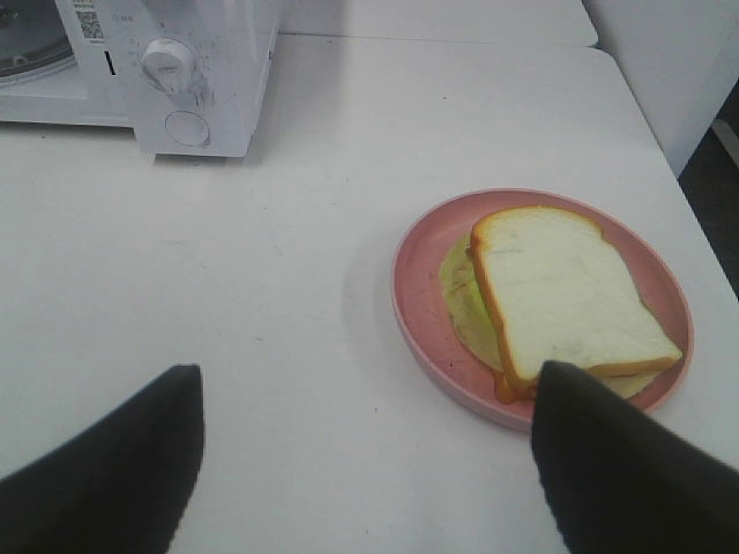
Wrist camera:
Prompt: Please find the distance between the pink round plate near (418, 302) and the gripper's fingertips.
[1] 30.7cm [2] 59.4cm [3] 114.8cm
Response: 1

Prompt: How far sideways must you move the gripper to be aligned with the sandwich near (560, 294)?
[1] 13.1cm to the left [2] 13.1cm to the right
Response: 2

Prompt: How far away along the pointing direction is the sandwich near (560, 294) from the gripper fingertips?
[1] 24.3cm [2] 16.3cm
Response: 1

